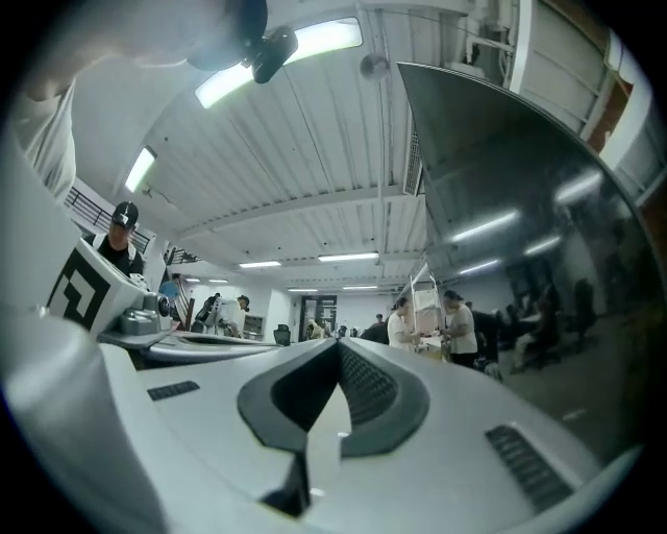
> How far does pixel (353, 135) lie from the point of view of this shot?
~1.27 meters
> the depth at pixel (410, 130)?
~1.00 meters
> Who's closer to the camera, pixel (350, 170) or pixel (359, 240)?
pixel (350, 170)
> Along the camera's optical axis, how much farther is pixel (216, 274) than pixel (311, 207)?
~2.47 meters
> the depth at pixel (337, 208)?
~2.29 meters
